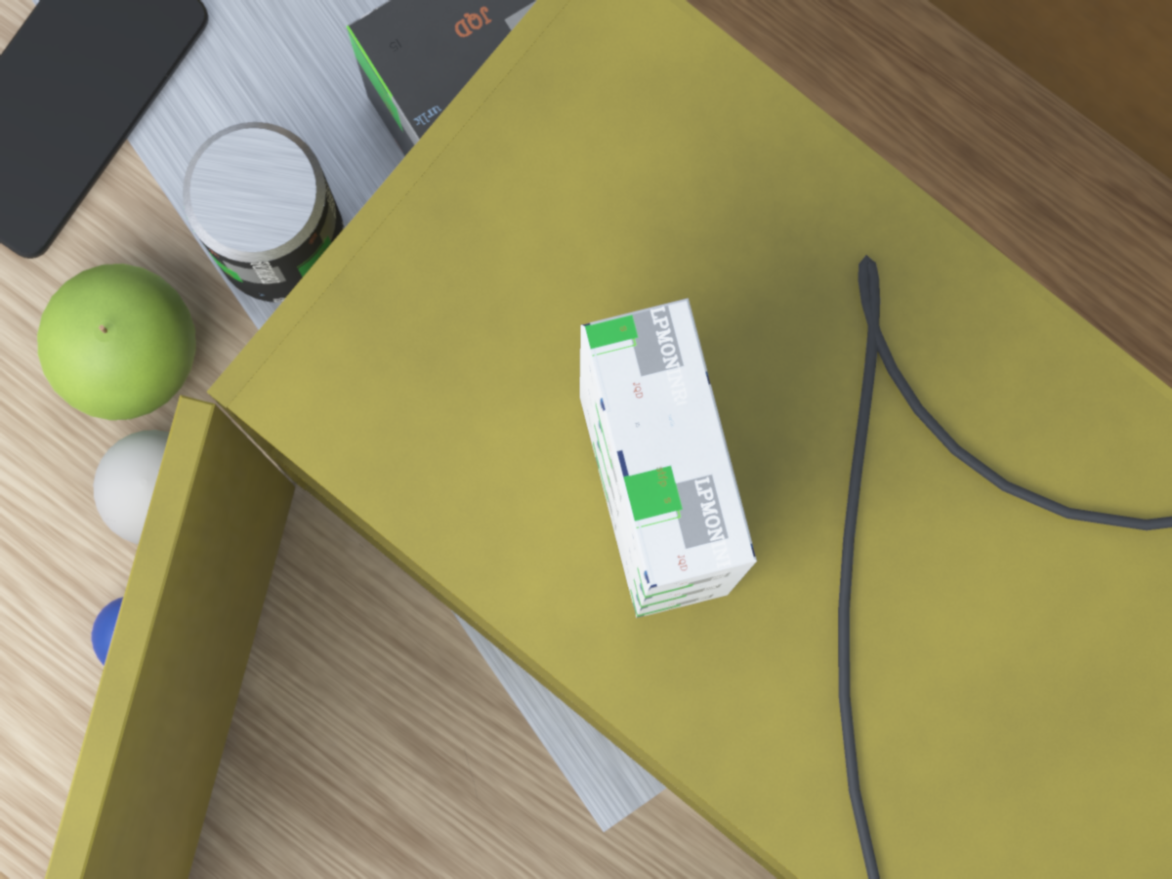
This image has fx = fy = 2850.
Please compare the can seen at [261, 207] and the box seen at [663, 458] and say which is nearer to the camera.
The box
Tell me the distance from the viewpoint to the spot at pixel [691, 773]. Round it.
Roughly 1.1 m
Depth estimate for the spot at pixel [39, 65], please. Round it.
Roughly 1.4 m
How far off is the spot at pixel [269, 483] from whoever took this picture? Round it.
Roughly 1.3 m
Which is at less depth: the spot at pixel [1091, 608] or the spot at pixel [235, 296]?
The spot at pixel [1091, 608]
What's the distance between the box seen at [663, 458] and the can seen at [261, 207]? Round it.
Roughly 0.4 m
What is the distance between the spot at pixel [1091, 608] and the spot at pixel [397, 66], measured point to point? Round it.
Roughly 0.4 m
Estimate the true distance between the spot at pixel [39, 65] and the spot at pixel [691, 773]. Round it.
Roughly 0.6 m
